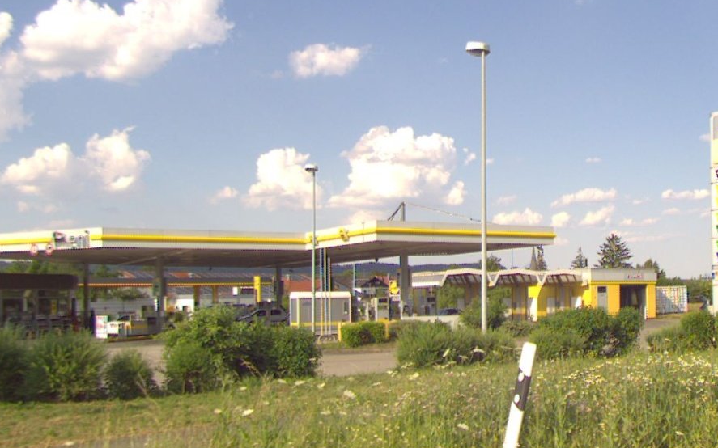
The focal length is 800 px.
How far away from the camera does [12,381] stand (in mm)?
12671

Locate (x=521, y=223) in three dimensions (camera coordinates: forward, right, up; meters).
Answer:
(43.22, 8.90, 0.06)

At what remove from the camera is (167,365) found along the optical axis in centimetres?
1323

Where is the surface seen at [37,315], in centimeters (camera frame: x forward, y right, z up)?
(5552, -2041, -586)

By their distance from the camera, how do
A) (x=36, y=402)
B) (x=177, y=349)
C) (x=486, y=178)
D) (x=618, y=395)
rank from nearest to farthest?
1. (x=618, y=395)
2. (x=36, y=402)
3. (x=177, y=349)
4. (x=486, y=178)

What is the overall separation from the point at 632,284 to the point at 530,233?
2935 cm

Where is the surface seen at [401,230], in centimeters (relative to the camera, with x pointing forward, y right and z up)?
(4000, 220, -34)

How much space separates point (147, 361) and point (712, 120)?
1764 centimetres

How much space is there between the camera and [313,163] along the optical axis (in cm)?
3839

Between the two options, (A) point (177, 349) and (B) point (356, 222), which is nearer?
(A) point (177, 349)

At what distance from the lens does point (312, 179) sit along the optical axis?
3877cm

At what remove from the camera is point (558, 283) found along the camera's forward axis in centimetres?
6916

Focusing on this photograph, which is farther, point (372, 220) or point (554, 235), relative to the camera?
point (554, 235)

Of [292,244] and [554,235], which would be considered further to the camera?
[292,244]

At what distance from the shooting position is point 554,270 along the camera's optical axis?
64.4m

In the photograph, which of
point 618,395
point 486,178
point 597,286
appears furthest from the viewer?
point 597,286

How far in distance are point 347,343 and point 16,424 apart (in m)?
28.2

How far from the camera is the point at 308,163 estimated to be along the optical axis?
38.3 meters

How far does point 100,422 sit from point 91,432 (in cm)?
59

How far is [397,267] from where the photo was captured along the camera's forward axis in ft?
154

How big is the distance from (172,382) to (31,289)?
4605 centimetres

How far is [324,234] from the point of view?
45209 mm

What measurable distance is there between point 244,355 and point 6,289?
144 feet
